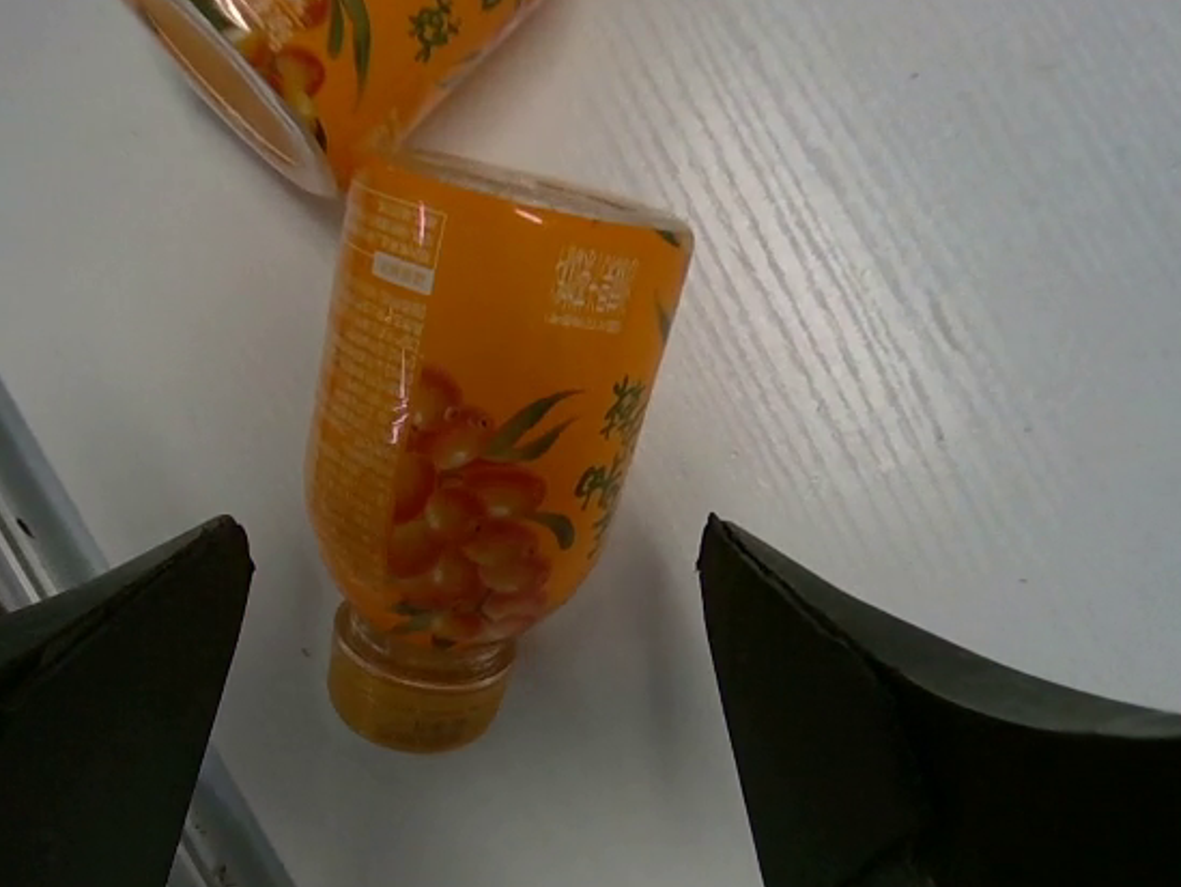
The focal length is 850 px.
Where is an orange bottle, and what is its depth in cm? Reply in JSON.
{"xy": [504, 302], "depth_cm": 13.0}
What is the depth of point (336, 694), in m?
0.178
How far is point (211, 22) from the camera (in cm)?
13.1
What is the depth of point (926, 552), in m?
0.190
